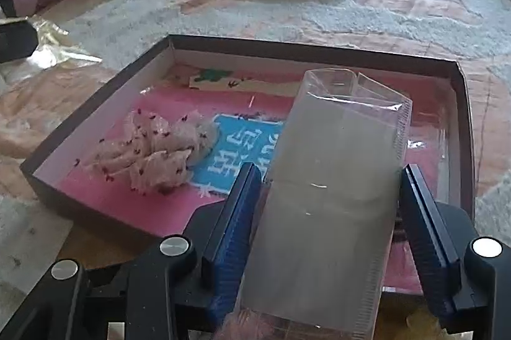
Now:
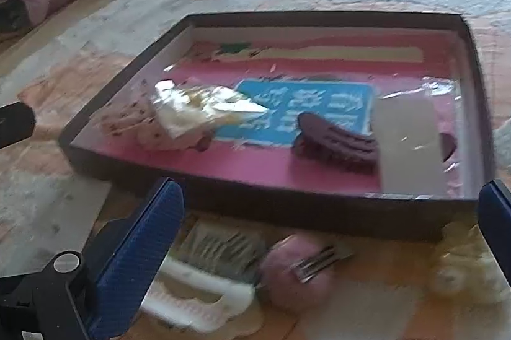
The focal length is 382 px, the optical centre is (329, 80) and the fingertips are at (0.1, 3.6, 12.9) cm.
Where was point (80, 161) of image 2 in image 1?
[42, 193]
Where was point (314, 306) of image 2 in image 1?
out of view
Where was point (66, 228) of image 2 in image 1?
[26, 264]
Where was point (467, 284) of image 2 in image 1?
out of view
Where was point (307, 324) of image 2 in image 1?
out of view
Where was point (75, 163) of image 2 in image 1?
[38, 193]
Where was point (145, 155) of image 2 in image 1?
[105, 195]
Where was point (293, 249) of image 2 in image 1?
[246, 331]
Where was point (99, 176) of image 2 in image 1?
[60, 213]
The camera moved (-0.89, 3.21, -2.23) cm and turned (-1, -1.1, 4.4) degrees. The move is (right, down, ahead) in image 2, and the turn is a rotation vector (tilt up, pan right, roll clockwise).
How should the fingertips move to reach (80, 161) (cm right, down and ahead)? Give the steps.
Match in image 1: (42, 193)
Lens distortion: too large to triangulate
Depth ~ 23.4 cm
Right of the camera ~ -18.5 cm
Down from the camera ~ 6.1 cm
From the fingertips = (right, down, depth) - fingertips = (-18.5, 6.1, 23.4) - (0.1, 3.6, 12.9) = (-18.6, 2.5, 10.5) cm
Between the fingers? no
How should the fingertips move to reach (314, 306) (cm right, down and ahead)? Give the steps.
Match in image 1: out of view, so can't triangulate
Depth ~ 16.5 cm
Right of the camera ~ -0.8 cm
Down from the camera ~ 11.2 cm
From the fingertips = (right, down, depth) - fingertips = (-0.8, 11.2, 16.5) - (0.1, 3.6, 12.9) = (-0.9, 7.6, 3.6) cm
Between the fingers? no
